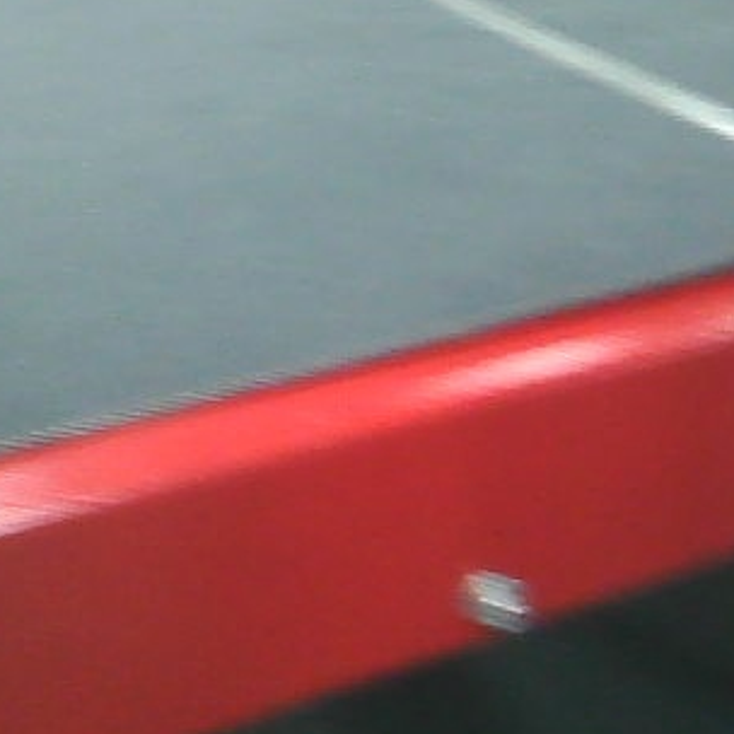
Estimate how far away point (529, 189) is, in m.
0.522
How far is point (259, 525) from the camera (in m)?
0.322
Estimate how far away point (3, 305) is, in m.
0.423
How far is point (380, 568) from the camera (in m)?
0.343
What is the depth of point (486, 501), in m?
0.350
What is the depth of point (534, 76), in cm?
68.9
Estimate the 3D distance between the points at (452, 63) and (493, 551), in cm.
41.3
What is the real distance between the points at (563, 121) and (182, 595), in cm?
35.6
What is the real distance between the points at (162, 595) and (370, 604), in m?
0.063
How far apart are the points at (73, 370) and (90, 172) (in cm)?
18.5
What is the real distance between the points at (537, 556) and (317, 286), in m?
0.128
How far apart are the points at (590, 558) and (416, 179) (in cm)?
21.2
